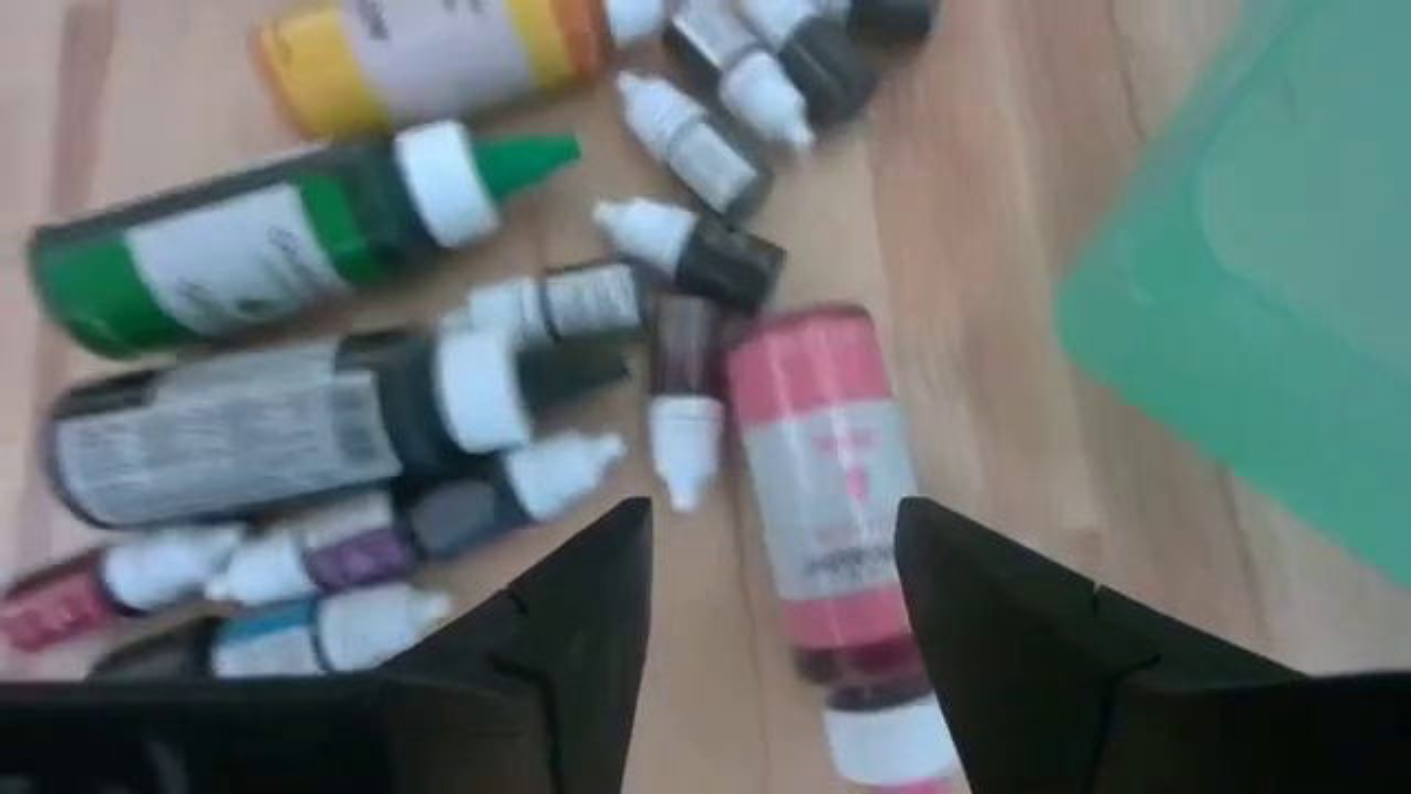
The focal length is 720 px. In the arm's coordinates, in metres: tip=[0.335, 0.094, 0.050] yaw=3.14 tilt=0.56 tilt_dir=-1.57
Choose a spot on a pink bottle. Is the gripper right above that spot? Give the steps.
Pink bottle: pixel (821, 497)
Going straight down, the gripper lands at: (757, 528)
Gap right in the image ≈ 0.012 m
Gap up in the image ≈ 0.006 m
Image right, in the arm's axes = (cos(yaw), sin(yaw)) = (cos(3.14), sin(3.14)) = (-1.000, 0.002)
Image up, in the arm's axes = (-sin(yaw), cos(yaw)) = (-0.002, -1.000)
Move = gap right × image right + gap up × image up = 0.012 × (-1.000, 0.002) + 0.006 × (-0.002, -1.000) = (-0.012, -0.006) m
Target = tip + move = (0.335, 0.094) + (-0.012, -0.006) = (0.323, 0.088) m
Length of the move = √((-0.012)² + (-0.006)²) = 0.013 m
Lined up (within 0.02 m)? 0.013 < 0.02, so yes
